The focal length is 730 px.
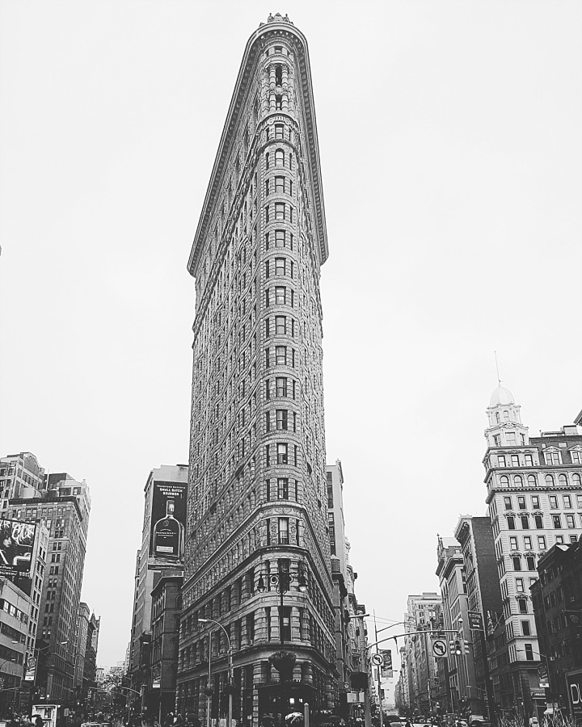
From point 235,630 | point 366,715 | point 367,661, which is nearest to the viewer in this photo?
point 366,715

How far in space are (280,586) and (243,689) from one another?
3010 centimetres

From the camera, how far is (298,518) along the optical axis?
71.3m

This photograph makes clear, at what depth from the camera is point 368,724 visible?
34.6 m

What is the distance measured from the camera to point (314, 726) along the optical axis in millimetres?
55375

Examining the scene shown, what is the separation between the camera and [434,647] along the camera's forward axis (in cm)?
4447

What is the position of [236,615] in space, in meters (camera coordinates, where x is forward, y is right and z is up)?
(75.81, -5.64, -26.02)

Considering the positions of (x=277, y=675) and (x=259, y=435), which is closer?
(x=277, y=675)

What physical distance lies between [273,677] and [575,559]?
34563 mm

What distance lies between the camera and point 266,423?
7562 cm

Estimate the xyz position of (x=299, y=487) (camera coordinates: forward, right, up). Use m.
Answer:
(72.88, 0.84, -12.33)

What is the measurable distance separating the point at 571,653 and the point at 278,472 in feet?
124

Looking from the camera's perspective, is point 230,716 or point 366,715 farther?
point 230,716

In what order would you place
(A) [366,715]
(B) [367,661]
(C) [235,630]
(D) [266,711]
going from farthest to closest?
(C) [235,630] > (D) [266,711] > (B) [367,661] > (A) [366,715]

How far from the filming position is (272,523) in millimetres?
70250

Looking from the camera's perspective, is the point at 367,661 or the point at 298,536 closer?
the point at 367,661

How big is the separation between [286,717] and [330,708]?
40.6 metres

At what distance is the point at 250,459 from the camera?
7894cm

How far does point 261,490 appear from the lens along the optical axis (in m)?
72.9

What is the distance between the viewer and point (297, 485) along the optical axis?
72.8m

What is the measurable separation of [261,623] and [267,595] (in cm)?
254

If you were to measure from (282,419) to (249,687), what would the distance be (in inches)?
1004

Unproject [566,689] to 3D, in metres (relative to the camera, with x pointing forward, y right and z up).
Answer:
(77.38, 29.03, -34.40)
